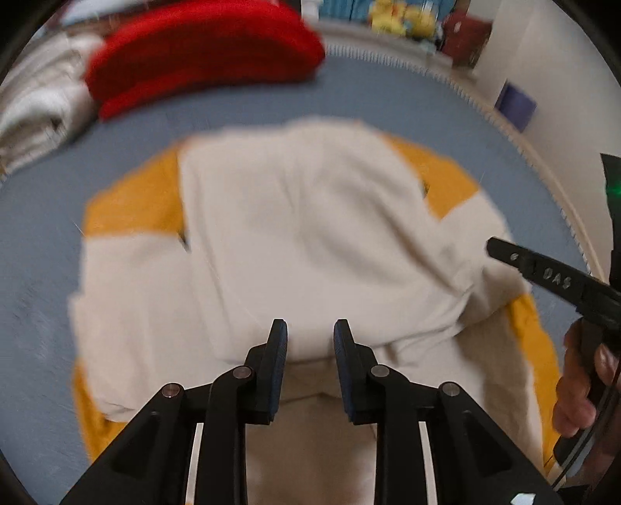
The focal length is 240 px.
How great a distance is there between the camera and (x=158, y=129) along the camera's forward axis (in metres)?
0.37

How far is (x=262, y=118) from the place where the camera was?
38.7cm

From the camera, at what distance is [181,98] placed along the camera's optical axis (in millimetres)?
424

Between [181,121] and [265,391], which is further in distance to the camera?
[181,121]

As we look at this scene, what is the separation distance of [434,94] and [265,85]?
636mm

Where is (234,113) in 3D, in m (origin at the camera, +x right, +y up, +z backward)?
(-0.149, 0.297, -0.395)

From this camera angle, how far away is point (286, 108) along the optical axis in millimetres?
413

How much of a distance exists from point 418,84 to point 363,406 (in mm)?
1035

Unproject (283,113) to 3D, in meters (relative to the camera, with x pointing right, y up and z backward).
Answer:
(-0.051, 0.290, -0.402)

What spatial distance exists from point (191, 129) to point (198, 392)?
0.46 m

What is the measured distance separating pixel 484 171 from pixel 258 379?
60.1 centimetres

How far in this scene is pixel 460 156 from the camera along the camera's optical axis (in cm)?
42.7

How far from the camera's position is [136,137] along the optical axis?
0.35m

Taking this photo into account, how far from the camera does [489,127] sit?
603 mm

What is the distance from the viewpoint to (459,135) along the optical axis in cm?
48.9

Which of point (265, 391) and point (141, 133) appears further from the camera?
point (141, 133)

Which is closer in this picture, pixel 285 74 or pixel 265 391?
pixel 265 391
